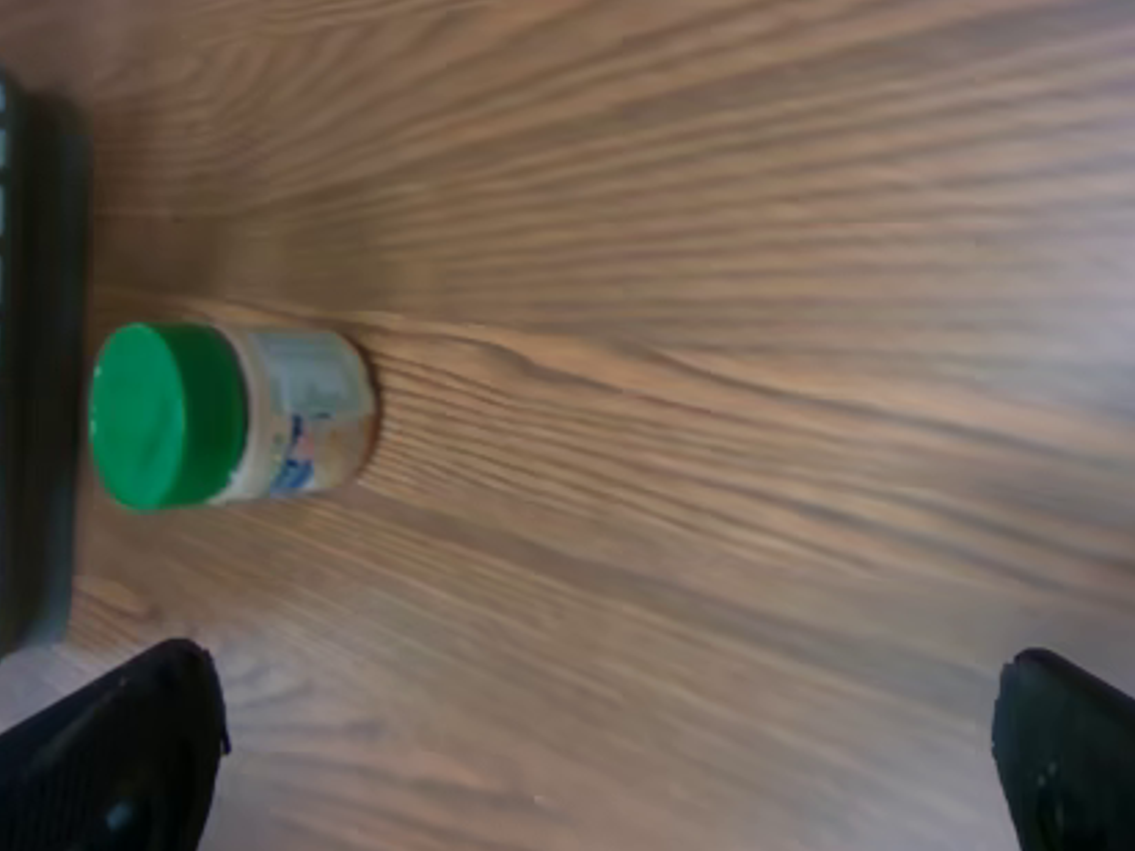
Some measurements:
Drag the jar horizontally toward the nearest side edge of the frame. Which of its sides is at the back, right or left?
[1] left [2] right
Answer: 2
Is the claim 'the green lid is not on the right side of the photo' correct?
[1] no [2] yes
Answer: 2
